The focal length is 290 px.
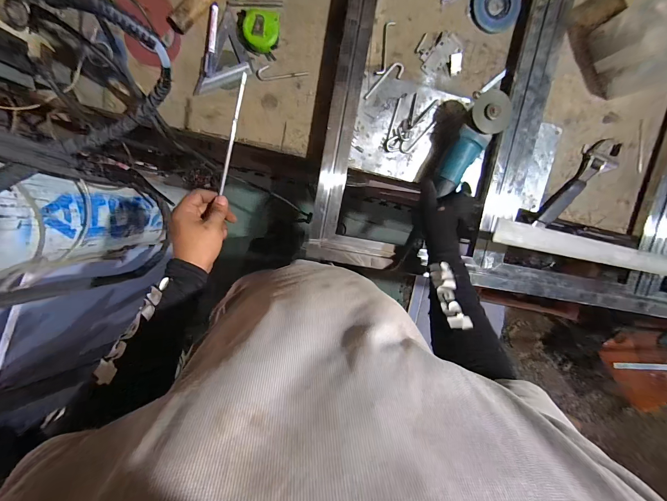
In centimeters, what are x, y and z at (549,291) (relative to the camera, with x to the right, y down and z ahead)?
(49.2, 9.2, 64.9)

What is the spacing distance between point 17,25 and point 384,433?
61.1 centimetres

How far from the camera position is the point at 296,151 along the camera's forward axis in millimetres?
595

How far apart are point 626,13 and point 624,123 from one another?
0.659ft

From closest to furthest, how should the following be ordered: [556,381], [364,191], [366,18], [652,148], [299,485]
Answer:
1. [299,485]
2. [366,18]
3. [652,148]
4. [364,191]
5. [556,381]

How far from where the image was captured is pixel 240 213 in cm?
138.8

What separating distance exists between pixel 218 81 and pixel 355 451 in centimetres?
64.0

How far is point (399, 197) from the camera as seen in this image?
1300mm

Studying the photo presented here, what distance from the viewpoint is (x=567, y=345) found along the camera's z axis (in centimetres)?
172.3

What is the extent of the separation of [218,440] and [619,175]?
88.1 centimetres

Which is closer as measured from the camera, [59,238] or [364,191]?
[59,238]

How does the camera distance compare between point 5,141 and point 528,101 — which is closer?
point 5,141

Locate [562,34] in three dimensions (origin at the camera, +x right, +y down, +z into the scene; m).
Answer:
(0.440, -0.416, 0.549)

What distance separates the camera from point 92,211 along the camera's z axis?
630mm

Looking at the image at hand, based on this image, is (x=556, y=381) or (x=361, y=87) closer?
(x=361, y=87)

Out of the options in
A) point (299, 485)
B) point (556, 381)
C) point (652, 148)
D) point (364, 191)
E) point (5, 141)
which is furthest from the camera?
point (556, 381)

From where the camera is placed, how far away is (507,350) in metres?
1.673

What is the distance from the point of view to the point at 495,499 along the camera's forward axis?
162 mm

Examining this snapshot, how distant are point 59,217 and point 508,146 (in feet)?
2.945

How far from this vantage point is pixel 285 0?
0.545 metres

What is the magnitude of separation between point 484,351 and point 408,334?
0.534ft

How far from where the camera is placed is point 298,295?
1.063 ft

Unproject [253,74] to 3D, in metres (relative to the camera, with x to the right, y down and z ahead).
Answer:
(-0.156, -0.345, 0.558)
